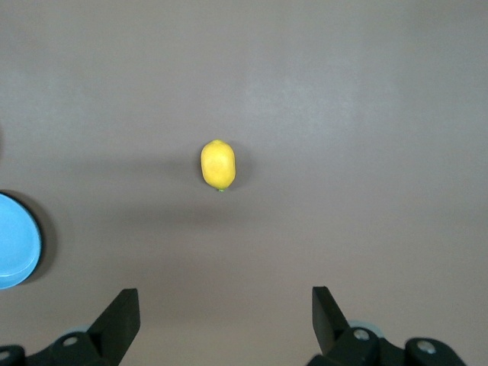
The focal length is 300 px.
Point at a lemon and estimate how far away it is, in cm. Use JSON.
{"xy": [217, 156], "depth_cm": 50.2}
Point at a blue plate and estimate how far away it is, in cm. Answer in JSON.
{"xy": [19, 229], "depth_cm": 57.6}
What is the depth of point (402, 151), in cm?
54.7
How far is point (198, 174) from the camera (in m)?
0.56
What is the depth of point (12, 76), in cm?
54.0
